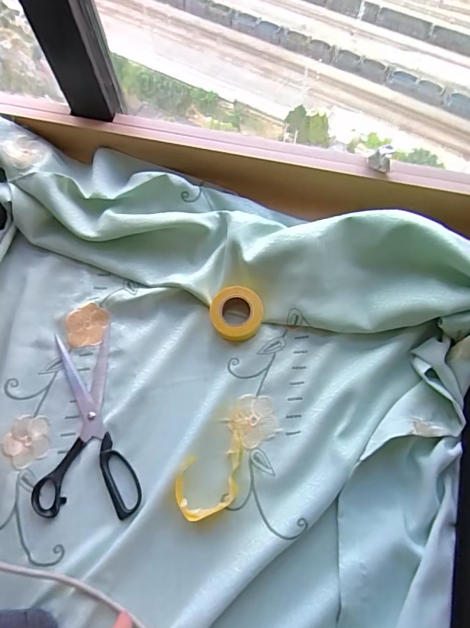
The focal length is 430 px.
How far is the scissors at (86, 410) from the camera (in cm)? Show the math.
Edge pixels: (55, 336), (54, 517)
Actual size parallel to the image plane ~ 22.1 cm
Size in pixels = sqrt((55 - 54)**2 + (517 - 336)**2) = 181 px
Distance = focal length * actual size / size in pixels = 430 * 22.1 / 181 = 52.5 cm
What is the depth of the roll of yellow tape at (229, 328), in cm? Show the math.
Edge pixels: (237, 285), (237, 341)
Actual size parallel to the image plane ~ 7.3 cm
Size in pixels = 341 - 285 = 56 px
Distance = focal length * actual size / size in pixels = 430 * 7.3 / 56 = 56.1 cm
